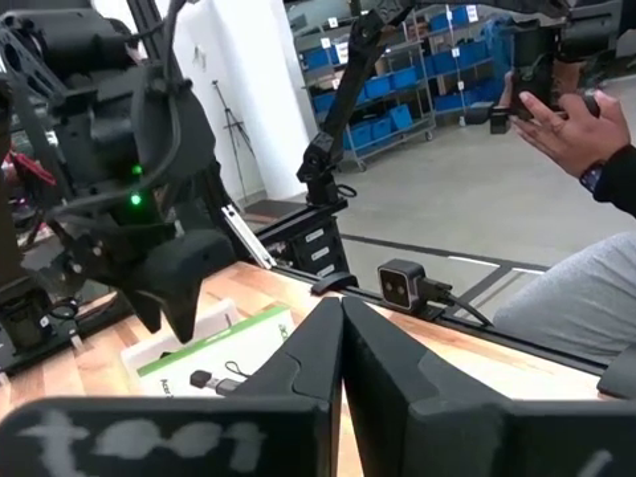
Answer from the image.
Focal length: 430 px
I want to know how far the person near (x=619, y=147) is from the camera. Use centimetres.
~46.4 centimetres.

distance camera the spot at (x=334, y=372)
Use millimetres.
~68 millimetres.

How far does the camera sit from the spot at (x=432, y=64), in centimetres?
~454.5 centimetres.

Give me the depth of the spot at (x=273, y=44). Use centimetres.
~363.8 centimetres.

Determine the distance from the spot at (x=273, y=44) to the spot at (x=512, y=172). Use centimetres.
~219.4 centimetres.

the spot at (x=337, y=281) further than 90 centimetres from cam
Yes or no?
No.

